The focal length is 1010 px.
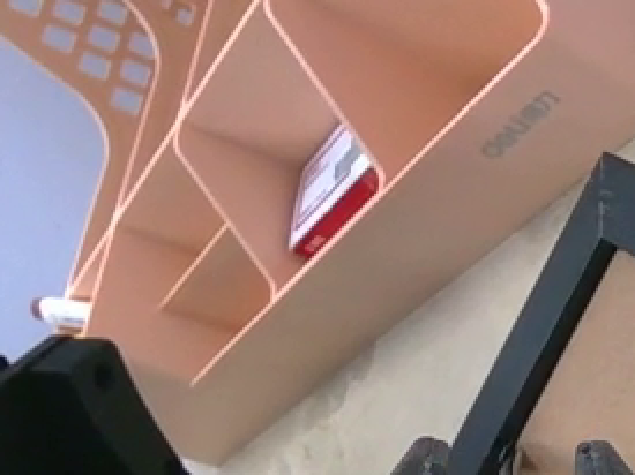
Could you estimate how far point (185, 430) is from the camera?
468 millimetres

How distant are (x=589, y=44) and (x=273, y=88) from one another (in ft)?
0.465

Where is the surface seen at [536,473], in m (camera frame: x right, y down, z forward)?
(0.049, 0.053, 0.217)

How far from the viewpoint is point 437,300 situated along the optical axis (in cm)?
34.3

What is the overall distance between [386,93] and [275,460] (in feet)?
0.588

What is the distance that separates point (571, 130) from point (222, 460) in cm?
28.8

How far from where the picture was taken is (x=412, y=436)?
12.72 inches

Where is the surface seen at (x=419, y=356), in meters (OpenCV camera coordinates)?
(0.035, 0.040, 0.340)

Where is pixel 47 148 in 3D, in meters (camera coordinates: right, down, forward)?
(-0.162, -0.052, 0.678)

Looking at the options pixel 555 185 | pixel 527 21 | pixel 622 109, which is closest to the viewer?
pixel 622 109

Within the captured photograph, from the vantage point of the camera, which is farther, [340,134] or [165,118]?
[165,118]

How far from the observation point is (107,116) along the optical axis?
581 mm

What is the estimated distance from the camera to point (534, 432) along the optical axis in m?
0.223

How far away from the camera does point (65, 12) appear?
602 millimetres

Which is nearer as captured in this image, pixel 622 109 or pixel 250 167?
pixel 622 109

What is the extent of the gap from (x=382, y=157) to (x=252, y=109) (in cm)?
7.8

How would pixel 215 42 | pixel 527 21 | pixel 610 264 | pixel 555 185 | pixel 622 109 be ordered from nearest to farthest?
1. pixel 610 264
2. pixel 622 109
3. pixel 555 185
4. pixel 527 21
5. pixel 215 42

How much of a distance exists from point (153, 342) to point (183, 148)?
0.091 m

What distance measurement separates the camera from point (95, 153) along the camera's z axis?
0.684 metres

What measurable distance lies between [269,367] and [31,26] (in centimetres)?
27.4

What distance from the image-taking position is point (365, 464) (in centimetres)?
34.8

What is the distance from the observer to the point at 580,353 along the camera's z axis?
0.717 ft
